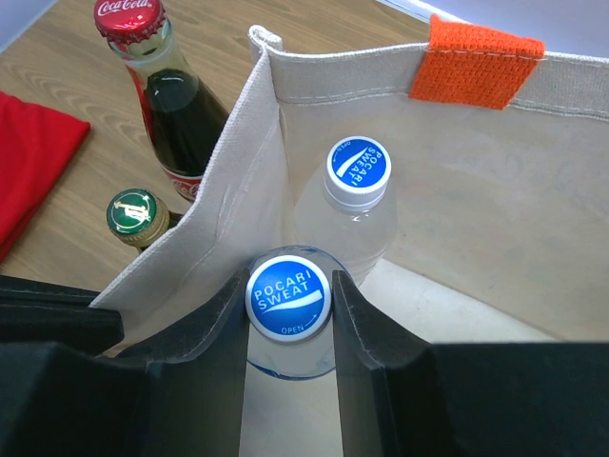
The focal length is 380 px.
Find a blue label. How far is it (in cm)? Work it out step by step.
Position in the image: (358, 161)
Edges: (332, 163), (386, 163)
Apparent size = 386 - 332 = 54 px
Real size: about 2.4 cm
Distance from the camera = focal length * real size / apparent size = 380 * 2.4 / 54 = 16.9 cm
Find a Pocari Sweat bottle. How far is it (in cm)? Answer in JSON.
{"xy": [345, 213], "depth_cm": 18.2}
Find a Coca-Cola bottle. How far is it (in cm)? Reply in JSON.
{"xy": [185, 116], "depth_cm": 19.8}
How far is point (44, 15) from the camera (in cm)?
46.5
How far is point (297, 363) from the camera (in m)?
0.14
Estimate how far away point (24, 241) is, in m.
0.37
